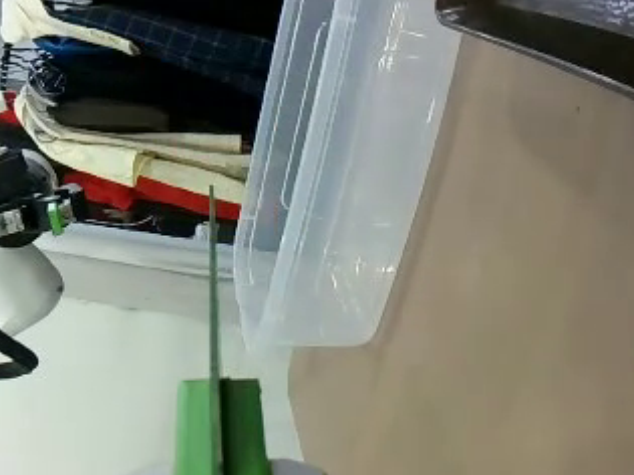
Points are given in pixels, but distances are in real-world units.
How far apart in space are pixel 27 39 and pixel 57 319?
28.54 inches

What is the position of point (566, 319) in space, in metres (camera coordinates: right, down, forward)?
(0.126, 0.041, 0.352)

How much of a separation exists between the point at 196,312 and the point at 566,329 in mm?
1540

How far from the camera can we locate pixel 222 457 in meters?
0.127

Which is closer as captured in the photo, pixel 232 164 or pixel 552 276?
pixel 552 276

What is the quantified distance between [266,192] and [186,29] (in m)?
1.048

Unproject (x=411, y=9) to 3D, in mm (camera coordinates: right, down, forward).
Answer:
(69, -157, 488)

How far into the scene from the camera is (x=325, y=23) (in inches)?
24.90

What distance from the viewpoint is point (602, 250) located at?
13.02 inches

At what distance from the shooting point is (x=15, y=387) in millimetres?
1794

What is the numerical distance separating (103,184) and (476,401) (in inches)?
64.17

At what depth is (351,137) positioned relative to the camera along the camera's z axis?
19.87 inches

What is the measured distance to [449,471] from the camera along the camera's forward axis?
43.9cm

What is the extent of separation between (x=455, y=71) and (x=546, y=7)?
5.65 inches

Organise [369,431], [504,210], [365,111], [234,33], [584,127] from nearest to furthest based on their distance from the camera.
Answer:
[584,127], [504,210], [365,111], [369,431], [234,33]

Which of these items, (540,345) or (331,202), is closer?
(540,345)

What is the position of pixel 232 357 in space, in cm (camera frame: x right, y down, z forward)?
(-21.2, 30.7, 183.6)

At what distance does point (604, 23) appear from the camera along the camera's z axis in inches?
13.16

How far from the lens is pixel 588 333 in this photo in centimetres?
33.1

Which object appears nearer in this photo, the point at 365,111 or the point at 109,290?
the point at 365,111

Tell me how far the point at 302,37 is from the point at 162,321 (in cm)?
125.0

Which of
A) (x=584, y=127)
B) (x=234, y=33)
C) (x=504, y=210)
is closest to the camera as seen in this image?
(x=584, y=127)

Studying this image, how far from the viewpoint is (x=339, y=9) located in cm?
46.8
